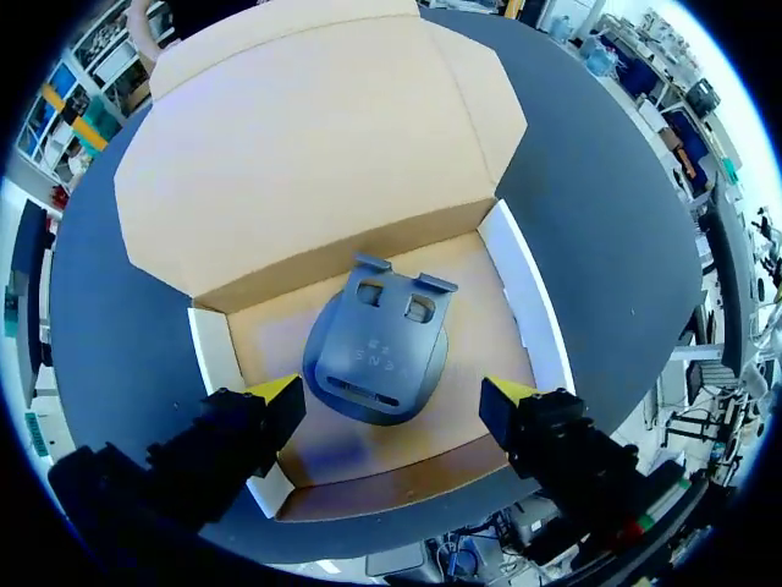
### The phone stand at (x=376, y=347) and the lid at (x=306, y=135): distance?
1. 6.9 inches 2. 10.6 inches 3. 4.4 inches 4. 2.9 inches
3

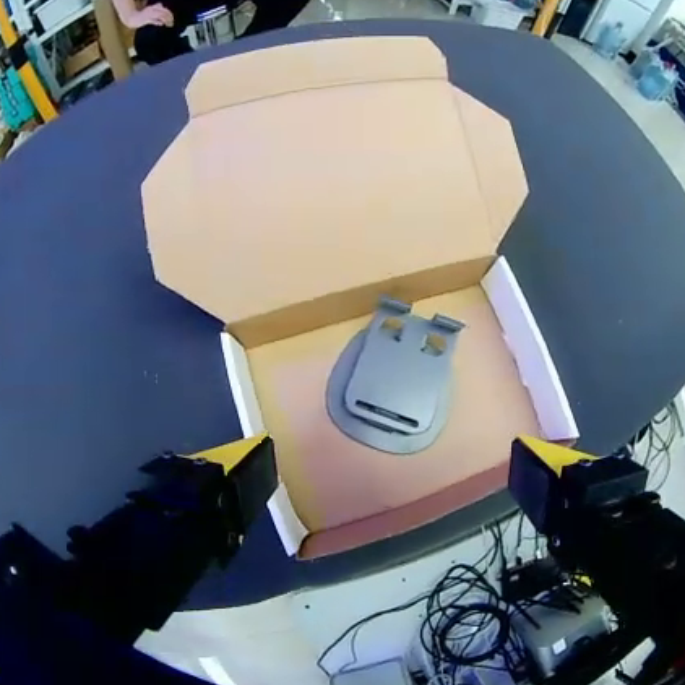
### The phone stand at (x=395, y=390) and the lid at (x=325, y=180): distance?
1. 10.2 inches 2. 1.5 inches 3. 5.4 inches 4. 2.9 inches
3

